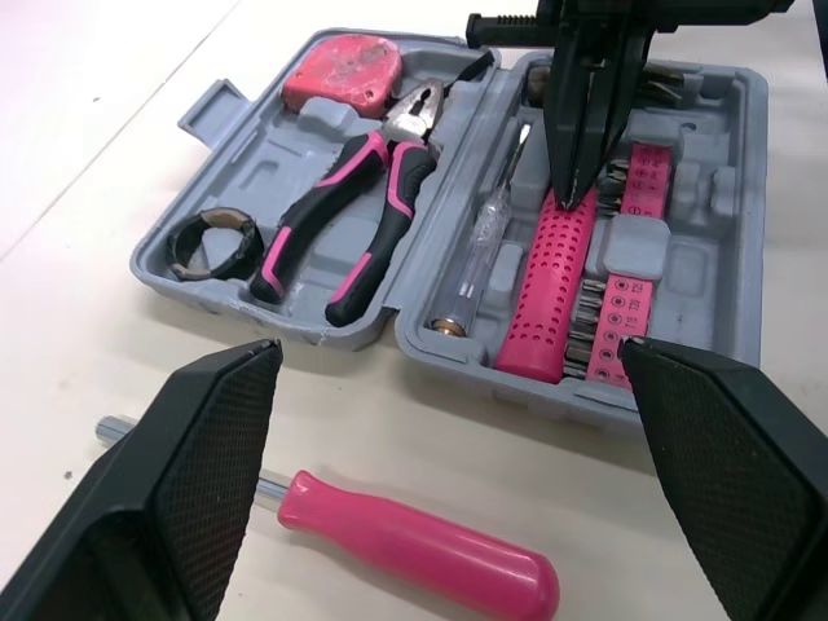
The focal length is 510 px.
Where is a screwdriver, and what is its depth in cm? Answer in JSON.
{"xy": [493, 576], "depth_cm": 13.6}
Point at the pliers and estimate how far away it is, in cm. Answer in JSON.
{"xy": [401, 141], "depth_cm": 24.7}
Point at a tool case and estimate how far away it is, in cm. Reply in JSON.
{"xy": [274, 152], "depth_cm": 26.1}
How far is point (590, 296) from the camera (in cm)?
19.1
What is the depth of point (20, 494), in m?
0.190
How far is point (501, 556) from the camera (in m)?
0.138
